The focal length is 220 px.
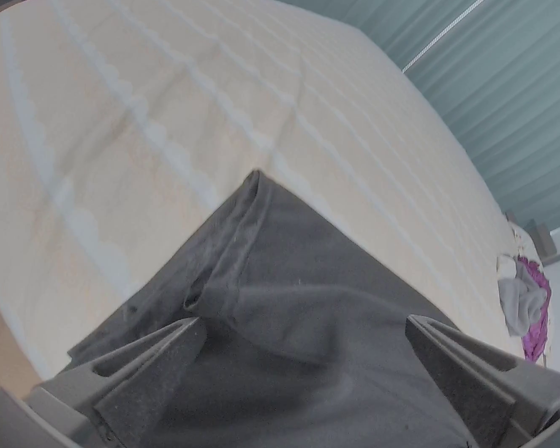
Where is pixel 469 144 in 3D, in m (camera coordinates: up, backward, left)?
(0.543, -1.118, -1.285)

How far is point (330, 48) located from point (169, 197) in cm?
54.9

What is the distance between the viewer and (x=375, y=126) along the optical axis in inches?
13.58

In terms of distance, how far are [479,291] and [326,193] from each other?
0.394 meters

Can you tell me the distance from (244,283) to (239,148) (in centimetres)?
11.4

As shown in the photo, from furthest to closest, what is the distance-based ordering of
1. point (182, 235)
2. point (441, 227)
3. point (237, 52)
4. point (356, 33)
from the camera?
point (356, 33)
point (441, 227)
point (237, 52)
point (182, 235)

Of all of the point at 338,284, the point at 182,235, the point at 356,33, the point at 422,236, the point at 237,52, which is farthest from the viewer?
the point at 356,33

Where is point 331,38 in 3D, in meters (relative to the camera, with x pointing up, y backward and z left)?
(0.536, -0.501, -0.135)

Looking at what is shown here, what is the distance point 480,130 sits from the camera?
1.019 meters

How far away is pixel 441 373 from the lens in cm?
5.7

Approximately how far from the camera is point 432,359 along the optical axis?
0.211 ft

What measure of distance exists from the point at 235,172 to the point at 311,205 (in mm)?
73

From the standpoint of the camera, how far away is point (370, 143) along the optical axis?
30.6cm

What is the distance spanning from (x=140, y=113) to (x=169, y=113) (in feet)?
0.079

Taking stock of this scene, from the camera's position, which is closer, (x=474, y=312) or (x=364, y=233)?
(x=364, y=233)

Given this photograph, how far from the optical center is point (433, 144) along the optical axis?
0.524 meters

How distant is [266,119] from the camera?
214 millimetres

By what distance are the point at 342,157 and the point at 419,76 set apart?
145.3 centimetres

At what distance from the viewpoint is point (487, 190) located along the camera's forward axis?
0.880m

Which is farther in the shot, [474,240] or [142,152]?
[474,240]

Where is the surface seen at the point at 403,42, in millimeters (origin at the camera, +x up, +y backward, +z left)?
(1167, -1004, -761)

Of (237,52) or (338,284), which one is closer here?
(338,284)

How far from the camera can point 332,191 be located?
0.219 m
